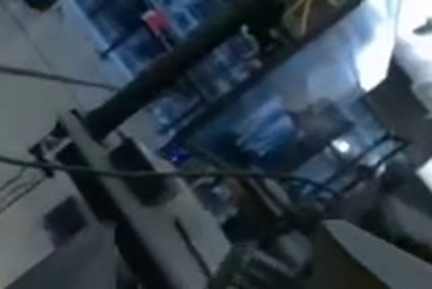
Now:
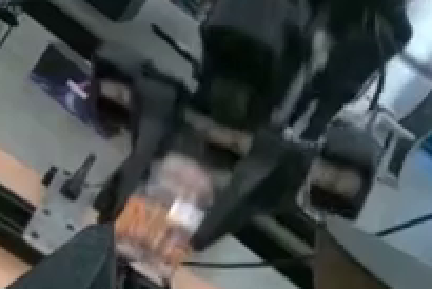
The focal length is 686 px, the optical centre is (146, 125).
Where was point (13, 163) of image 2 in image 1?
out of view
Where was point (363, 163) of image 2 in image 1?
moved
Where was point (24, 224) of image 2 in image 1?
out of view
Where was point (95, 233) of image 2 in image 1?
on the gripper
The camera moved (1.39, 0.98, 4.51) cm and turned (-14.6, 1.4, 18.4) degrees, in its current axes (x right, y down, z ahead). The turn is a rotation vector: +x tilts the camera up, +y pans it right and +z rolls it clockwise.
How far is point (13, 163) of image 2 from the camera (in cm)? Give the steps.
Same point in image 1: out of view, so can't triangulate
Estimated depth ≈ 82.4 cm
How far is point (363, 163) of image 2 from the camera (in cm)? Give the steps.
Same point in image 1: it moved, so can't triangulate
Estimated depth ≈ 38.1 cm
